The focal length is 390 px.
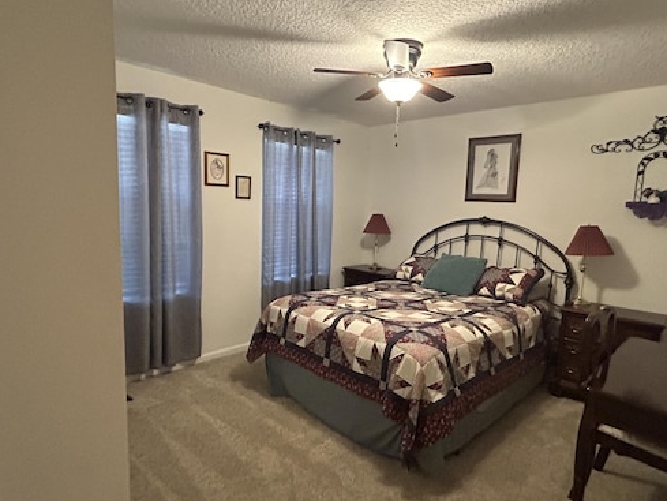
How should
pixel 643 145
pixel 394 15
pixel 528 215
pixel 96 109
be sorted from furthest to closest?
pixel 528 215, pixel 643 145, pixel 394 15, pixel 96 109

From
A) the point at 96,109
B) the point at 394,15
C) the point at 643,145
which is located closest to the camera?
the point at 96,109

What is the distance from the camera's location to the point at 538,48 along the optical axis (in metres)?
2.42

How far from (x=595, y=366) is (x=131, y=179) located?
3.23 meters

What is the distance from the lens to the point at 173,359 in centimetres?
332

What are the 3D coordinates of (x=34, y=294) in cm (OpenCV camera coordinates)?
(-48, 7, 62)

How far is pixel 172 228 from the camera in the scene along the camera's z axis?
3.22 m

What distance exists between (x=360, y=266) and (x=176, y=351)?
2320 millimetres

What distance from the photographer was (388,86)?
2.24 metres

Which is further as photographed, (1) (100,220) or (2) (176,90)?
(2) (176,90)

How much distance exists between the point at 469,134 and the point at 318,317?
8.67 ft

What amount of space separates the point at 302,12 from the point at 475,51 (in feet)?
3.84

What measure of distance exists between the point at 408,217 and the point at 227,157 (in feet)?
7.15

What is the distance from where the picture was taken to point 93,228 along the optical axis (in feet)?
2.17

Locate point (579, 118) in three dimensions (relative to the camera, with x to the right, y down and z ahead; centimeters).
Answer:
(212, -114, 337)

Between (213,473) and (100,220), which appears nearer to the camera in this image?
(100,220)

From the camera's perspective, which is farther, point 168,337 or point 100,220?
point 168,337

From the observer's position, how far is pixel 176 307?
10.9 feet

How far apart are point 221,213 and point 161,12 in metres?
1.79

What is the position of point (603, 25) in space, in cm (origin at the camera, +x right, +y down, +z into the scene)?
(144, -120, 209)

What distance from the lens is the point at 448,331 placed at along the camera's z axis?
2389 millimetres

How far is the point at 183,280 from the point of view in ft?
11.1

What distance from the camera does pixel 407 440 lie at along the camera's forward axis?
6.60 ft
